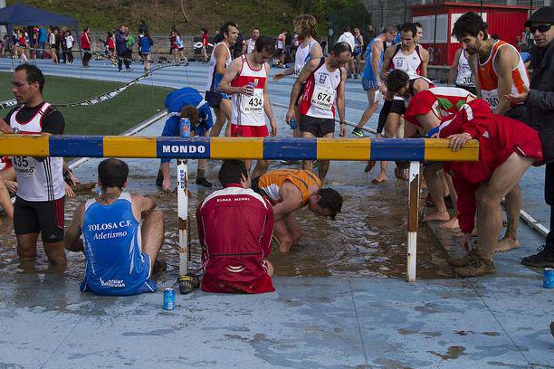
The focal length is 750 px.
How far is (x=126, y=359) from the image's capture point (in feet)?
13.4

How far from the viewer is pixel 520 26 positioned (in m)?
29.8

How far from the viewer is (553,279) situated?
5368 mm

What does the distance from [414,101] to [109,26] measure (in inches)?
1878

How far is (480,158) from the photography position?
543 centimetres

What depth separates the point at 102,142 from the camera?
5320mm

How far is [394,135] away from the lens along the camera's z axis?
9.54 metres

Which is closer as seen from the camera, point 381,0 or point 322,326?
point 322,326

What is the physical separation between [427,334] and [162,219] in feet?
6.97

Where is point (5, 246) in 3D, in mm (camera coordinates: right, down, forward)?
(-2400, 549, 6646)

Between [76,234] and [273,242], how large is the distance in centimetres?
215

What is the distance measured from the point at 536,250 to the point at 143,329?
3.55 m

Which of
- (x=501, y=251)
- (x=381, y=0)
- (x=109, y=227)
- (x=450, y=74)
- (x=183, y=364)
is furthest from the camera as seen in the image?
(x=381, y=0)

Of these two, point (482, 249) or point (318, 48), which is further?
point (318, 48)

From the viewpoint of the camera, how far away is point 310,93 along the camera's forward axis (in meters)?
9.19

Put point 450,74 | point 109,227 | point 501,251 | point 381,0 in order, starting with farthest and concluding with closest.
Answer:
point 381,0 → point 450,74 → point 501,251 → point 109,227

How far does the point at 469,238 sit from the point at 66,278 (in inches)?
126

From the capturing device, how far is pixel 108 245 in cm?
499

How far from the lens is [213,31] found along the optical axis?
5151 cm

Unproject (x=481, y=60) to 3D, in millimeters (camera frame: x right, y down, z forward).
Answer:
(1694, -1033, 6229)

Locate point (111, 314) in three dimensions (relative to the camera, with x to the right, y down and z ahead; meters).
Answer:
(-1.06, 0.83, 4.80)

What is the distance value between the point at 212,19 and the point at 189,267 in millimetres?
47915
